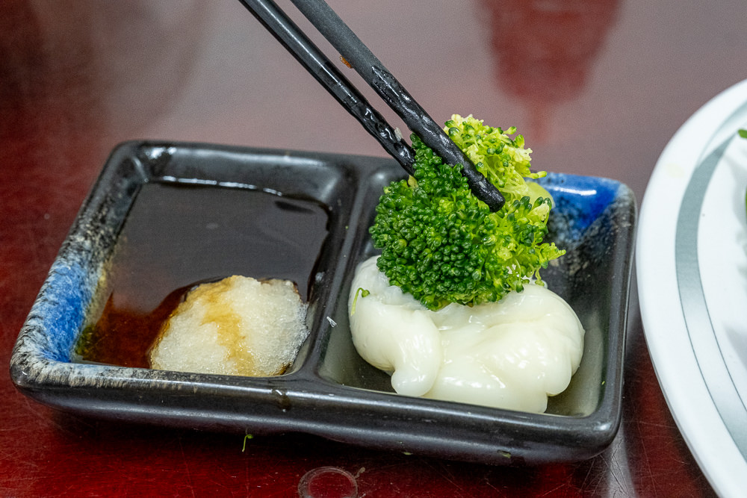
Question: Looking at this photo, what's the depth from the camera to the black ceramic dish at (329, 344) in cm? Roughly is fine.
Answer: 25cm

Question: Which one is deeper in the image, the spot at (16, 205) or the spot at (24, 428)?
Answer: the spot at (16, 205)

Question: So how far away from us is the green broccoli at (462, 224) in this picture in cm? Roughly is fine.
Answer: 25cm

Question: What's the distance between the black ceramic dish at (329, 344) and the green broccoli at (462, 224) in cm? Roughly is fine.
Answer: 4cm

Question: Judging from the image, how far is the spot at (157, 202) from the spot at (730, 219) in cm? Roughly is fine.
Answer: 15cm

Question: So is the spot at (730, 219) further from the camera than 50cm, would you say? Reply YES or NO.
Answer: NO

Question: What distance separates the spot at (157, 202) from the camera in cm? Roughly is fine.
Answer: 30cm

